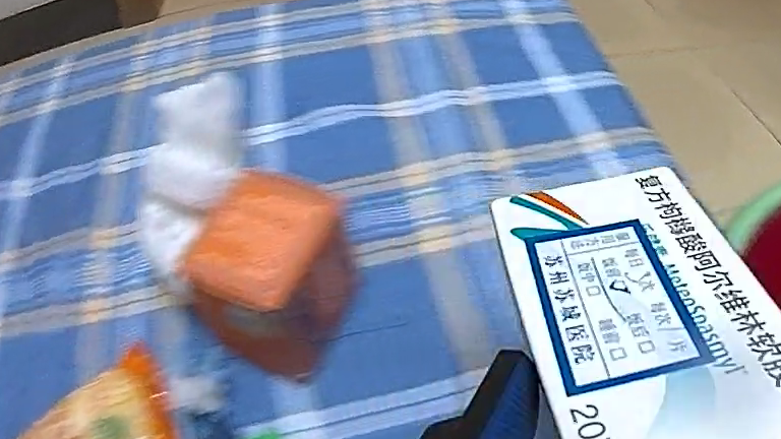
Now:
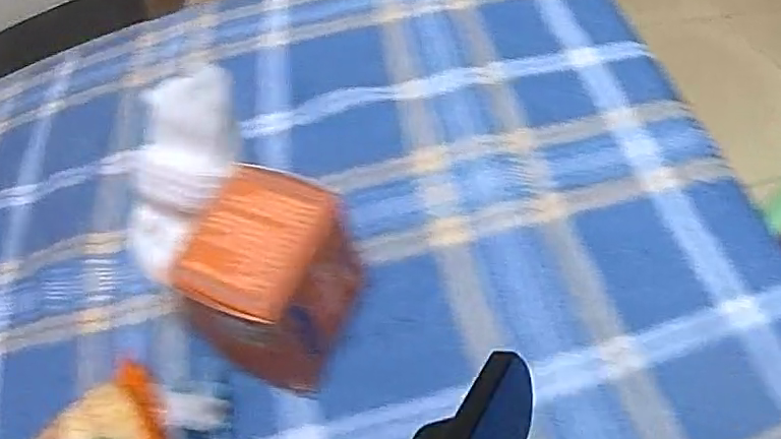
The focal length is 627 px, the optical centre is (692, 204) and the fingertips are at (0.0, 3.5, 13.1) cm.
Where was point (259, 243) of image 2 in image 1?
[268, 241]
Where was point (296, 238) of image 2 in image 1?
[301, 238]
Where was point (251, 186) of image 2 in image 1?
[259, 189]
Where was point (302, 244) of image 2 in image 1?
[306, 244]
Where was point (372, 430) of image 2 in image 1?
[367, 417]
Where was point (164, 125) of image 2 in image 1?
[175, 128]
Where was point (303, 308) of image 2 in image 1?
[304, 303]
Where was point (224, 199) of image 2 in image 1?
[233, 199]
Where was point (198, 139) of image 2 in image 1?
[207, 143]
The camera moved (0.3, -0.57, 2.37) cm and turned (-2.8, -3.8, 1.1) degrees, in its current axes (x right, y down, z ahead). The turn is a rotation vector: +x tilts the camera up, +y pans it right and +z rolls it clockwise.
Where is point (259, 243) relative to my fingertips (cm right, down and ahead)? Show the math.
Match in image 1: (268, 241)
Lens distortion: significant, but it mostly cancels in the depth
Corrected for the turn = (268, 241) rotated by (2.8, 3.8, -1.1) degrees = (327, 217)
Parallax in x = 327 − 259 = 68 px
Pixels from centre = 327 − 692 = -365 px
Depth = (focal length × move right − pixels from centre × move ahead) ÷ parallax = (627 × 0.3 − (-365) × 2.37) ÷ 68 = (188.1 − (-865.05)) ÷ 68 = 1053.15 ÷ 68 = 15.5 cm
Right of the camera ≈ -13.0 cm
Down from the camera ≈ 1.2 cm
From the fingertips = (right, down, depth) − fingertips = (-13.0, 1.2, 15.5) − (0.0, 3.5, 13.1) = (-13.0, -2.3, 2.4) cm
Is that point where the fingertips would close? no
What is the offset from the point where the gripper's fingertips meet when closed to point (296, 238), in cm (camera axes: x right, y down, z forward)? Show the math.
Match in image 1: (301, 238)
Lens distortion: significant, but it mostly cancels in the depth
Corrected for the turn = (301, 238) rotated by (2.8, 3.8, -1.1) degrees = (358, 213)
Parallax in x = 358 − 296 = 62 px
Pixels from centre = 358 − 692 = -334 px
Depth = (focal length × move right − pixels from centre × move ahead) ÷ parallax = (627 × 0.3 − (-334) × 2.37) ÷ 62 = (188.1 − (-791.58)) ÷ 62 = 979.68 ÷ 62 = 15.8 cm
Right of the camera ≈ -11.7 cm
Down from the camera ≈ 1.0 cm
From the fingertips = (right, down, depth) − fingertips = (-11.7, 1.0, 15.8) − (0.0, 3.5, 13.1) = (-11.7, -2.5, 2.7) cm
Is that point where the fingertips would close? no
